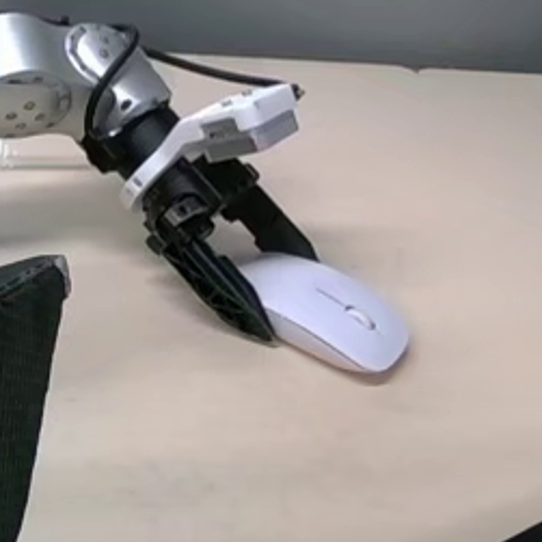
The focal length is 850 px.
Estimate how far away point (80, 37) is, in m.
0.478
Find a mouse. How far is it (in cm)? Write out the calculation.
Position in the image: (322, 312)
Edge pixels: (242, 272), (403, 352)
Size in the image = sqrt((403 - 242)^2 + (352 - 272)^2) = 180 px
Real size: about 9.9 cm
Depth = focal length * real size / size in the image = 850 * 9.9 / 180 = 46.8 cm
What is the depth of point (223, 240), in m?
0.512
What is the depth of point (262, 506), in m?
0.363
